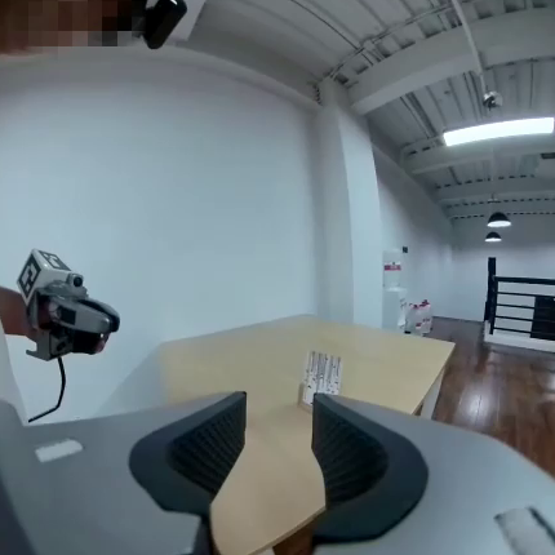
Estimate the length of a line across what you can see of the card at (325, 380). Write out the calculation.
Real size ~ 8.1 cm
Opposite edges: (305, 377), (340, 383)
Apparent size = sqrt((340 - 305)**2 + (383 - 377)**2) = 36 px
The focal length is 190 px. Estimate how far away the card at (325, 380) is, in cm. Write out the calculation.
Distance from the camera = focal length * real size / apparent size = 190 * 8.1 / 36 = 42.8 cm
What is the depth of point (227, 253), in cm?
113.5
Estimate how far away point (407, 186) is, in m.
2.789
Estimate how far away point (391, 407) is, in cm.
39.3
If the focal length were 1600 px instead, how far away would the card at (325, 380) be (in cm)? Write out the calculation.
Distance from the camera = focal length * real size / apparent size = 1600 * 8.1 / 36 = 360.0 cm
